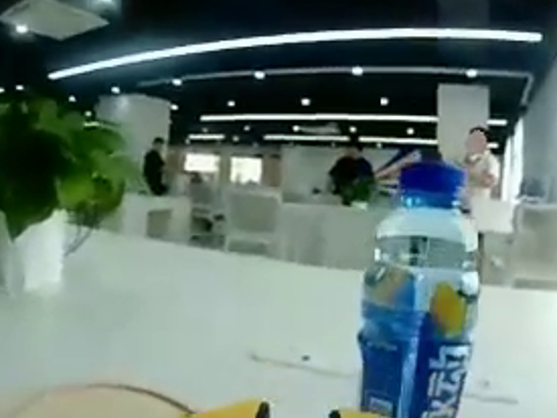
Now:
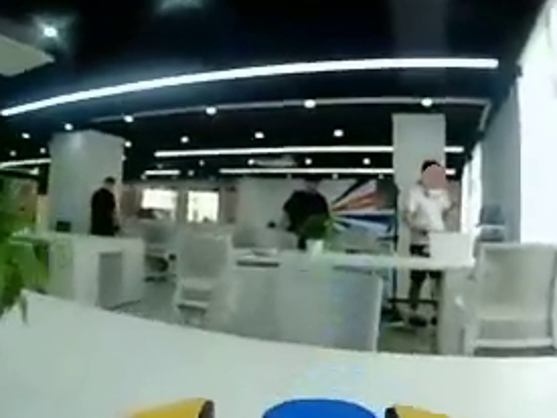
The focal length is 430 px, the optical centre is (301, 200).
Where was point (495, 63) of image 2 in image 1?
[538, 37]
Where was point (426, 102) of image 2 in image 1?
[471, 73]
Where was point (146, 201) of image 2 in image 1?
[189, 165]
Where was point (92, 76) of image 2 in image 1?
[142, 40]
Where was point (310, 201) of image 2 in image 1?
[356, 167]
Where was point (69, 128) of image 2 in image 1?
[116, 92]
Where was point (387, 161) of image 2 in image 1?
[431, 131]
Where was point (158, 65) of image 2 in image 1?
[208, 31]
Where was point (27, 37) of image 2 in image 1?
[79, 1]
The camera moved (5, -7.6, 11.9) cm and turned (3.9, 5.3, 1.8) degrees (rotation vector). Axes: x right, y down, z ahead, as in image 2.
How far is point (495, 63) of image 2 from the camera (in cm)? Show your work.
Match in image 1: (538, 37)
Lens distortion: too large to triangulate
Estimated depth ~ 382.2 cm
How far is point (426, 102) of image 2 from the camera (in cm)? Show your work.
Match in image 1: (471, 73)
Lens distortion: too large to triangulate
Estimated depth ~ 496.9 cm
